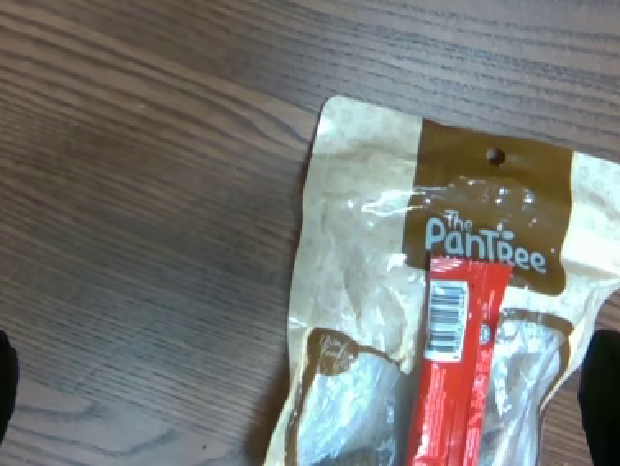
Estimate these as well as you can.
the red packet at (465, 283) side-to-side offset from the jaws (centimeters): 7.1 to the right
the red packet at (465, 283) forward distance from tips along the gripper's pointing direction (centimeters): 10.1
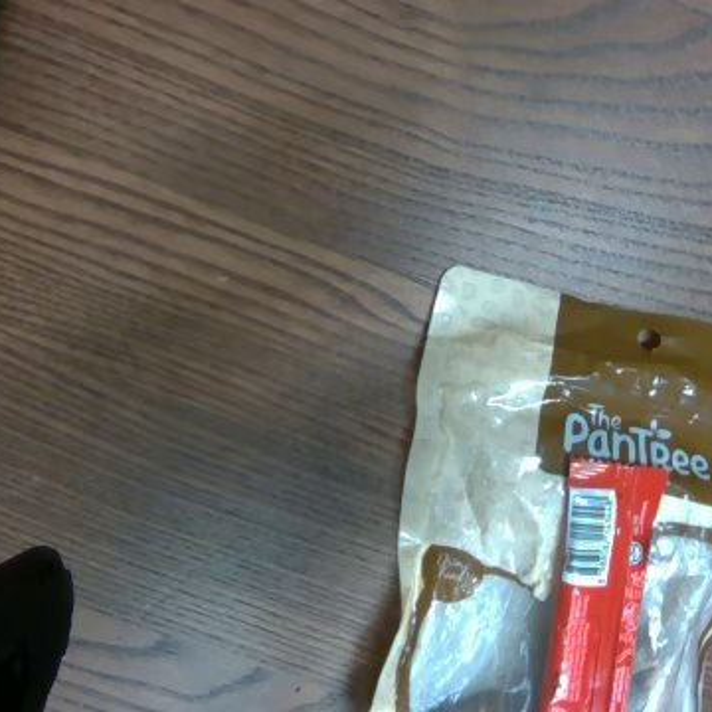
the red packet at (612, 491) side-to-side offset from the jaws (centimeters): 7.1 to the right
the red packet at (612, 491) forward distance from tips along the gripper's pointing direction (centimeters): 10.1
